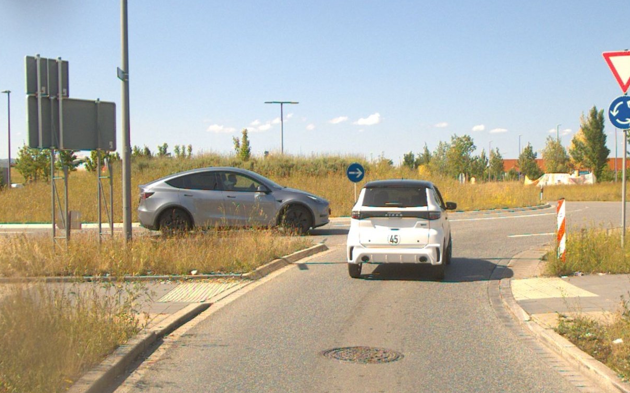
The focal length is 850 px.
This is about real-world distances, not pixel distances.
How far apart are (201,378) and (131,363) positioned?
0.71 meters

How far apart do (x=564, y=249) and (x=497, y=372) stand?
23.6ft

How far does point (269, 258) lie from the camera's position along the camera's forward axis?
1436 centimetres

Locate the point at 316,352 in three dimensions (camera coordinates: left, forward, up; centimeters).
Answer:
(-2, 775, -136)

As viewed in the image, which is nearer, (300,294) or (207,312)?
(207,312)

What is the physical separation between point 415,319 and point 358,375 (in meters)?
2.82

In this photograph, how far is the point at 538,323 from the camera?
8.97m

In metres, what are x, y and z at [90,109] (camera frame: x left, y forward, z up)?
(4.14, 15.77, 1.54)

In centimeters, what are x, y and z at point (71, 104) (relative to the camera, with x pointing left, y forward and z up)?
(442, 1550, 159)

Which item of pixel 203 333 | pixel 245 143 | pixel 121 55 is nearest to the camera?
pixel 203 333

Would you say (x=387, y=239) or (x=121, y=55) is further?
(x=121, y=55)

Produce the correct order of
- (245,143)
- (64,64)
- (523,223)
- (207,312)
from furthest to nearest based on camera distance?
(245,143)
(523,223)
(64,64)
(207,312)

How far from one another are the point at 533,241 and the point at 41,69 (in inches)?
407

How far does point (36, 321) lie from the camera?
6.49 metres

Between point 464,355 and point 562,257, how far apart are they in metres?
5.86

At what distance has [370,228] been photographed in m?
12.9

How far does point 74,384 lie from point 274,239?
29.6ft

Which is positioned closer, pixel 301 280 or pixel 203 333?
pixel 203 333

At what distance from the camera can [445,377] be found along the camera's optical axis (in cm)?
671

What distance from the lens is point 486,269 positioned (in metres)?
14.1

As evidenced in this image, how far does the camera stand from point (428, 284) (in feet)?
40.7

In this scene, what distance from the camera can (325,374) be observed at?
6779mm

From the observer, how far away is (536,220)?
2398 centimetres
